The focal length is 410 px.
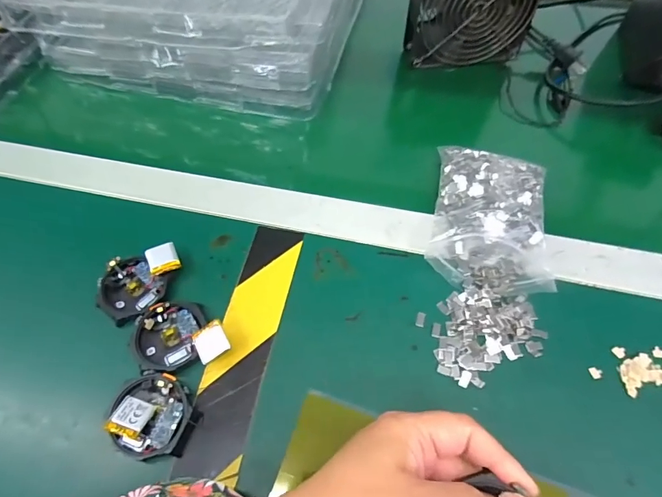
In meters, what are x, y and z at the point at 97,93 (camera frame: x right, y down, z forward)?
(-0.280, -0.185, 0.472)

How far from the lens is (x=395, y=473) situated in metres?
0.187

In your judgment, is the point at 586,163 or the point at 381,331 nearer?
the point at 381,331

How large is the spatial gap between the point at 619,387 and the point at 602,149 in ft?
1.186

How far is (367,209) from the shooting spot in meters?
0.356

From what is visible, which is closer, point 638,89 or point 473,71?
point 638,89

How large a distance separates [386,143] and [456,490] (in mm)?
458

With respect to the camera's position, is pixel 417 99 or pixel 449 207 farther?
pixel 417 99

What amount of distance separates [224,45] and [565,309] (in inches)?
14.35

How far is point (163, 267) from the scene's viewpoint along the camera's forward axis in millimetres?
301

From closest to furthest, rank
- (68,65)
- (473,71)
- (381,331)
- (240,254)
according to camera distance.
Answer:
(381,331)
(240,254)
(68,65)
(473,71)

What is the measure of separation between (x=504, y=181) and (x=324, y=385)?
216 millimetres

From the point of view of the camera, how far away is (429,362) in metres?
0.288

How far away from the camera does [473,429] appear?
21.6 cm

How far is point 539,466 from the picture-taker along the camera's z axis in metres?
0.257

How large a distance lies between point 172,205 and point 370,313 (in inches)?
7.72

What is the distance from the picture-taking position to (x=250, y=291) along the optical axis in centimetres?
31.0

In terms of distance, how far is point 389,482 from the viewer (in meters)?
0.183

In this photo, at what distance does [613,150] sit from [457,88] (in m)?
0.200

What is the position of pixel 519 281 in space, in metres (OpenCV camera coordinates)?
(0.134, 0.024, 0.312)

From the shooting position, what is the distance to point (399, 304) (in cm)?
30.9

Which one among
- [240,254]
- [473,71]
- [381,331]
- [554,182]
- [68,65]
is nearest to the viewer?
[381,331]

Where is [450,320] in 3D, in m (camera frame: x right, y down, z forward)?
(0.084, 0.051, 0.303)
